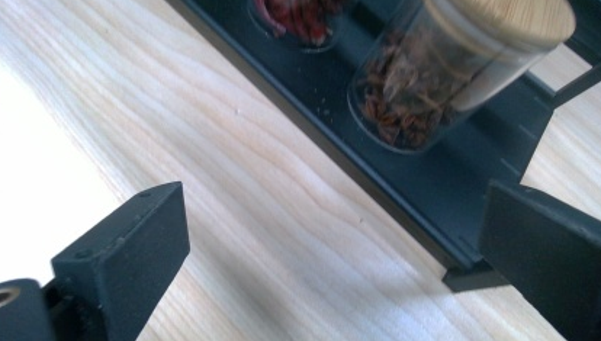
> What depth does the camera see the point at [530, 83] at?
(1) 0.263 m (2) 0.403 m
(1) 0.263 m
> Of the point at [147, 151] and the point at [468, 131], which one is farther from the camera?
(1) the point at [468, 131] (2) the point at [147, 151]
(1) the point at [468, 131]
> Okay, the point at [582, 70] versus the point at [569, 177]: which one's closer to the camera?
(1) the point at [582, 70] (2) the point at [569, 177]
(2) the point at [569, 177]
